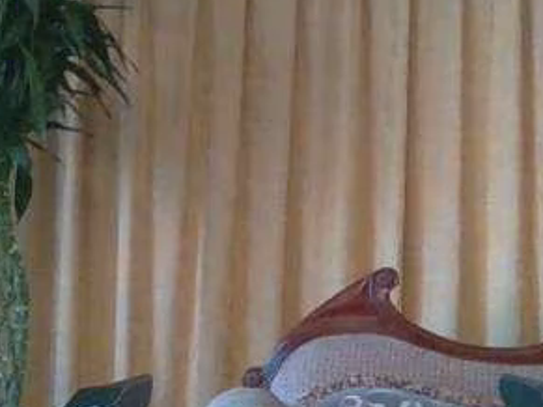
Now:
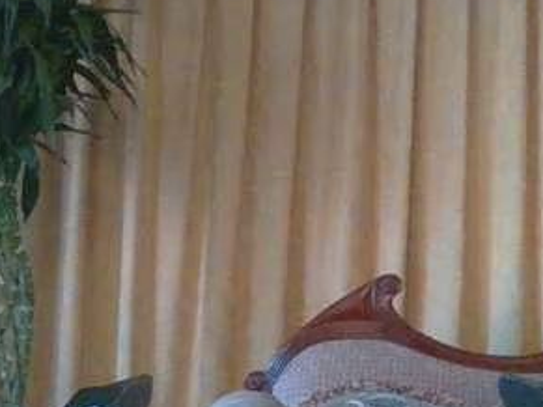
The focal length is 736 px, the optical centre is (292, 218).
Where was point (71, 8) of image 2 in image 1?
[61, 4]
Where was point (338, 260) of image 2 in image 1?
[335, 254]
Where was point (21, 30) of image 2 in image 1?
[10, 28]
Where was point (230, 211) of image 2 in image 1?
[225, 207]
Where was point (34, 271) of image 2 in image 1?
[28, 271]
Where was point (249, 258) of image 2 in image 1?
[245, 254]
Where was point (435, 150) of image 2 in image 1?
[431, 142]
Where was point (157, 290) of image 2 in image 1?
[153, 287]
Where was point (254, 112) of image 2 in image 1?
[248, 107]
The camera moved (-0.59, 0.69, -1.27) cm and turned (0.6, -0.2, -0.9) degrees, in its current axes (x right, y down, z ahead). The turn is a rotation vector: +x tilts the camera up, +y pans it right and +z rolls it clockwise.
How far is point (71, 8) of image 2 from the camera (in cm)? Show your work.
In image 1: (61, 4)
Lens distortion: small
With the camera's turn undone = (61, 4) rotated by (-0.6, 0.2, 0.9) degrees = (68, 9)
Shift in x = 68 − 71 = -3 px, too small to triangulate
Estimated depth ≈ 176.5 cm
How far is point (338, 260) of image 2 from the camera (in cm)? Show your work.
In image 1: (335, 254)
Lens distortion: small
With the camera's turn undone = (335, 254) rotated by (-0.6, 0.2, 0.9) degrees = (337, 262)
Shift in y = 262 − 260 = 2 px, too small to triangulate
Estimated depth ≈ 231.2 cm
